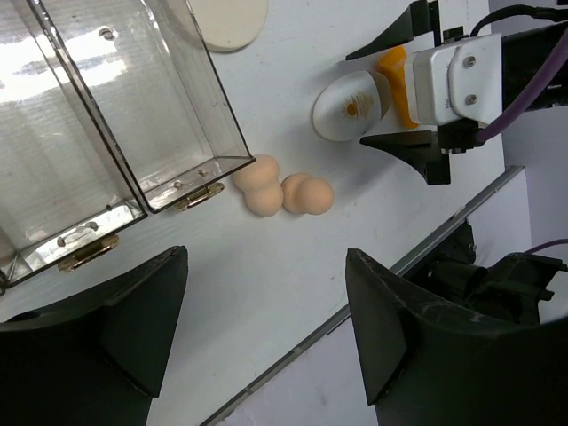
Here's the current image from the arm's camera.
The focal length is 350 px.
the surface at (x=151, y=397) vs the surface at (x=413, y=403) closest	the surface at (x=413, y=403)
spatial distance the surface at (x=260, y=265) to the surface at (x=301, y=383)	151 millimetres
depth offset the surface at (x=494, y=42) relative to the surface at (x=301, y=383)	-202 millimetres
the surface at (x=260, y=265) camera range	336 millimetres
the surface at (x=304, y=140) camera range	343 millimetres
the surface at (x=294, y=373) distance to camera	376 millimetres
